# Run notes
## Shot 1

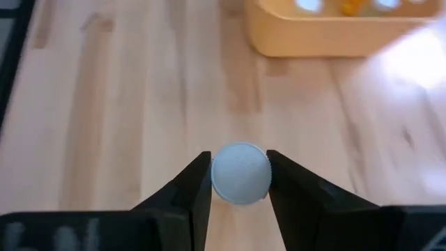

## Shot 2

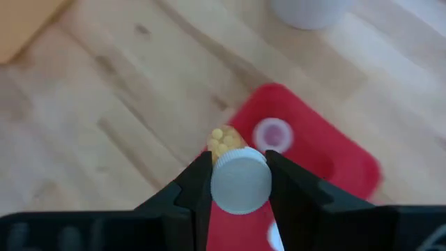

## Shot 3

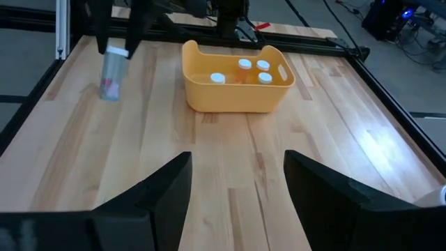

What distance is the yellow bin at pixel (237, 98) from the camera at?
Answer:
approximately 0.396 meters
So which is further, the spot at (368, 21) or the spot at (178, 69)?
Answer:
the spot at (368, 21)
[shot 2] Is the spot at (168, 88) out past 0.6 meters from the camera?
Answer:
no
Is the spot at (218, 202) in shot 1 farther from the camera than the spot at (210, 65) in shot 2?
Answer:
no
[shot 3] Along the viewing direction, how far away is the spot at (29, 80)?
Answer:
approximately 0.419 meters
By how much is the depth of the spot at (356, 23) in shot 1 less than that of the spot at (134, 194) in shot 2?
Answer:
0.051 meters
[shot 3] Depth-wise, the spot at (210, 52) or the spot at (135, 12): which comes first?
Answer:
the spot at (135, 12)
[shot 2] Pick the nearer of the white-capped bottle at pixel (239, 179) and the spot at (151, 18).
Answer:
the white-capped bottle at pixel (239, 179)
